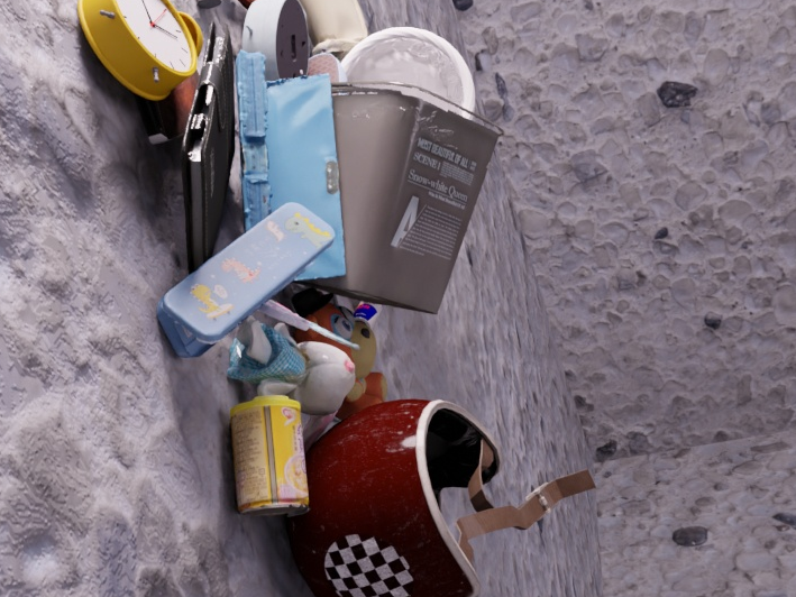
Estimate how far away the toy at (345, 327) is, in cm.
117.6
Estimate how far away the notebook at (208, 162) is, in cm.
97.3
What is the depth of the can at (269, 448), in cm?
95.8
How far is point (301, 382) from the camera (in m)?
0.983
